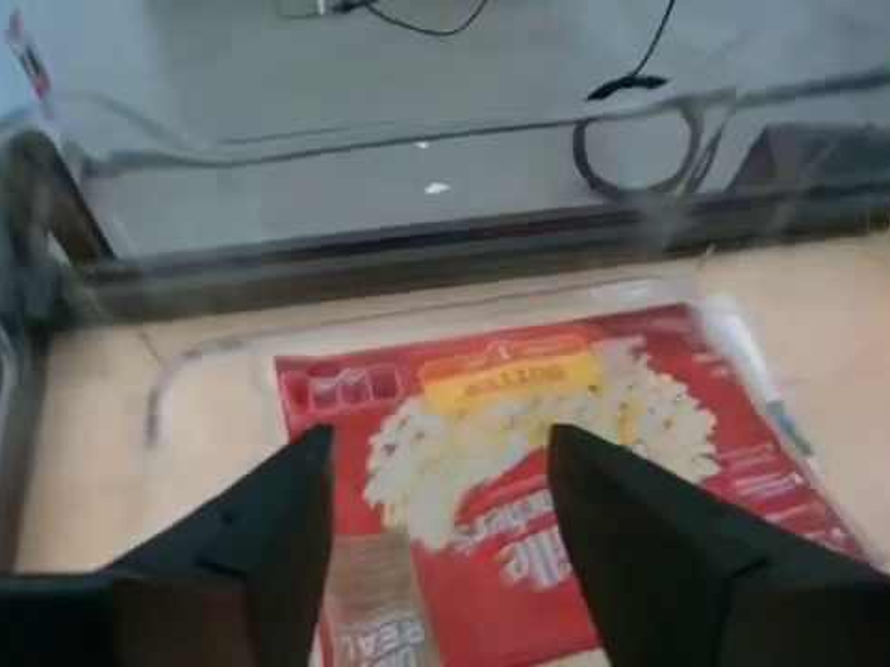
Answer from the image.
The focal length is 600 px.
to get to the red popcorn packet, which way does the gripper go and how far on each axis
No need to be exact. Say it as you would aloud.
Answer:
right: nine millimetres; down: seventy-one millimetres; forward: forty-three millimetres
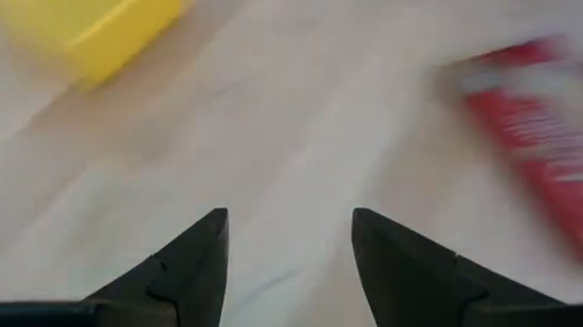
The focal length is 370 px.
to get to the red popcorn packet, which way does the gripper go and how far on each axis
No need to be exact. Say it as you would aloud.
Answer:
right: one hundred eighty-one millimetres; up: two millimetres; forward: one hundred fifty-four millimetres
